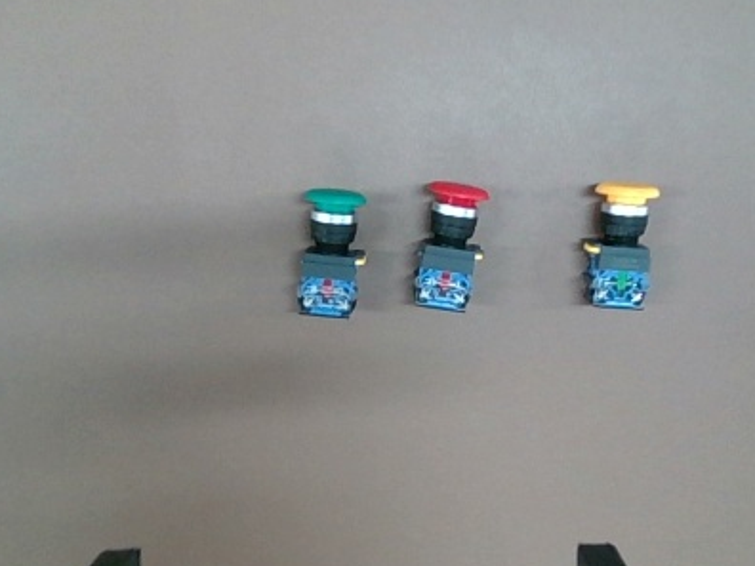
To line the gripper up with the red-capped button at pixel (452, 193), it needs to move 4 centimeters right.
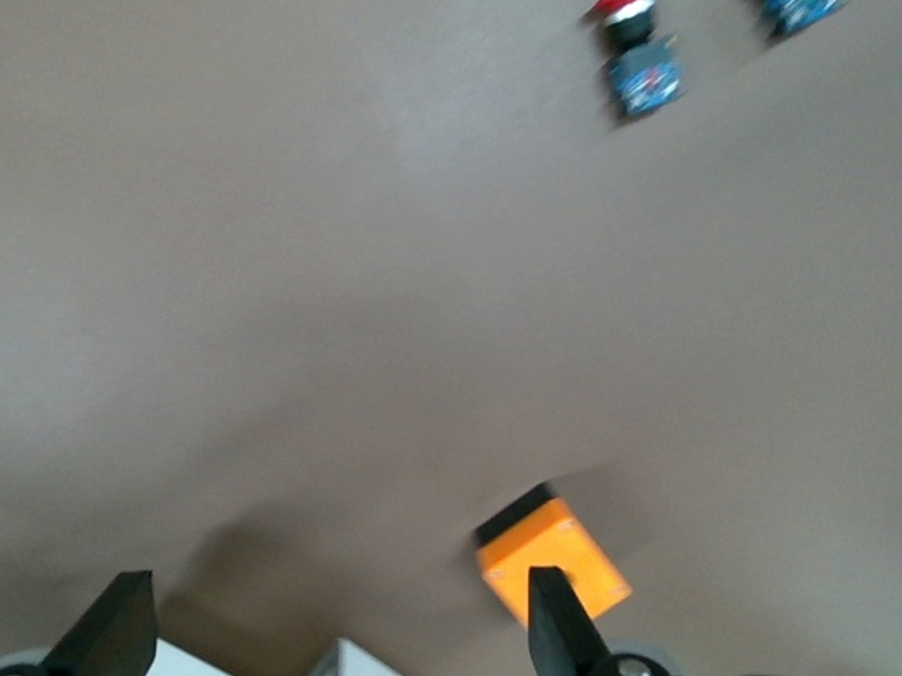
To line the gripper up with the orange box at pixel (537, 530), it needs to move 12 centimeters right.
